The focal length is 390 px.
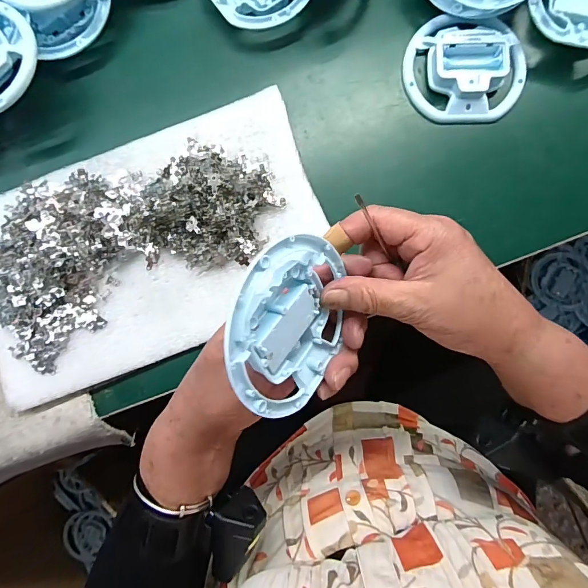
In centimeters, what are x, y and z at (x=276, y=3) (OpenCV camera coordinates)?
(-1.6, -25.8, 34.4)

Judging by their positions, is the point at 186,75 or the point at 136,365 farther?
the point at 186,75

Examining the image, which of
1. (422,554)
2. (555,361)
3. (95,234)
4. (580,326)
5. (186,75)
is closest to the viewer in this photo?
(555,361)

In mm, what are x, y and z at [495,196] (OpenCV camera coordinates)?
(182, -88, 350)

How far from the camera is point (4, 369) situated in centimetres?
33.3

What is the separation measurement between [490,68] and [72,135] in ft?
1.257

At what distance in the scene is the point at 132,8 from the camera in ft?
1.184

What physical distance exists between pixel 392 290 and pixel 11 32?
0.377 meters

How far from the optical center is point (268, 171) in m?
0.335

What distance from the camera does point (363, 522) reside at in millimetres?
318

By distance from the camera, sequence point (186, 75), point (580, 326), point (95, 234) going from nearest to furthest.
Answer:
point (95, 234)
point (186, 75)
point (580, 326)

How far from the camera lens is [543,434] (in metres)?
0.270

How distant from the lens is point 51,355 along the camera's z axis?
0.331 m

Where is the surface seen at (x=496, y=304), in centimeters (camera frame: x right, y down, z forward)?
(11.7, 0.6, 22.4)

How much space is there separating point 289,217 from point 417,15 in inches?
9.16

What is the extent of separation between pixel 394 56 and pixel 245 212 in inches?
7.88

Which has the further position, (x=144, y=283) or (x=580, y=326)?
(x=580, y=326)

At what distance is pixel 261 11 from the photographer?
348mm

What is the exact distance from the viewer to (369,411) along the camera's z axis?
45.7 cm

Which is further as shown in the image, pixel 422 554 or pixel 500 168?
pixel 500 168

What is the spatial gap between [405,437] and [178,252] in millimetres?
292

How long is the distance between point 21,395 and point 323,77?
390 mm

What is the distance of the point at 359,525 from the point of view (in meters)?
0.318
